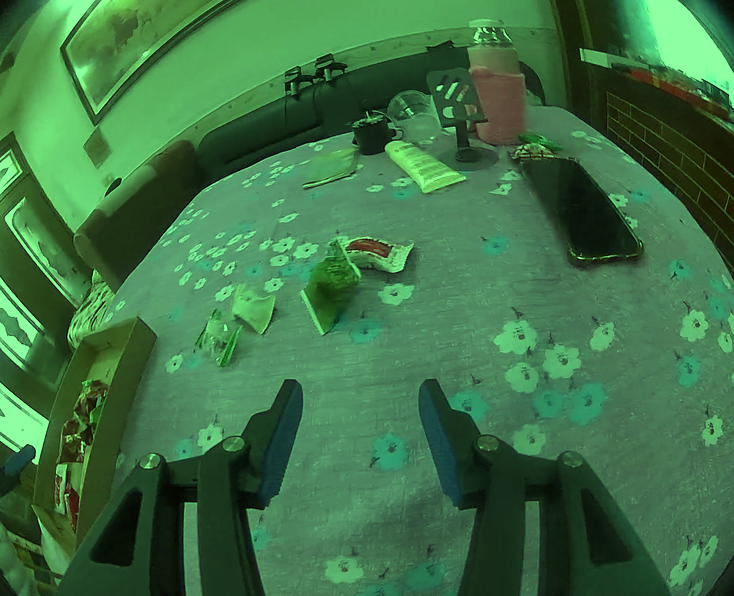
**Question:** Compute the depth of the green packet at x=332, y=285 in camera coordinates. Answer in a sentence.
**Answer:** The green packet at x=332, y=285 sits about 0.206 m away.

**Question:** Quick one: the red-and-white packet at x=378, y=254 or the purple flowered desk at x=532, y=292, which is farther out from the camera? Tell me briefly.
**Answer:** The red-and-white packet.

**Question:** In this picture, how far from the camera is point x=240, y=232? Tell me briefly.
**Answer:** 0.387 m.

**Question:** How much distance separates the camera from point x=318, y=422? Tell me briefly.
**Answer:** Roughly 0.170 m.

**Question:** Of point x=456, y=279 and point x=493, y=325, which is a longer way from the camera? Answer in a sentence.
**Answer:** That would be point x=456, y=279.

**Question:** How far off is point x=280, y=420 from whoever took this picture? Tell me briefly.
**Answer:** Somewhere near 0.086 m.

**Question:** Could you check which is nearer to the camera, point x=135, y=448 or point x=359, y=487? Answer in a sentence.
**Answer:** Point x=359, y=487 is in front.

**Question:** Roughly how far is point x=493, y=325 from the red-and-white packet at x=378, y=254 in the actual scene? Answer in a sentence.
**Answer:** The distance is about 0.107 m.

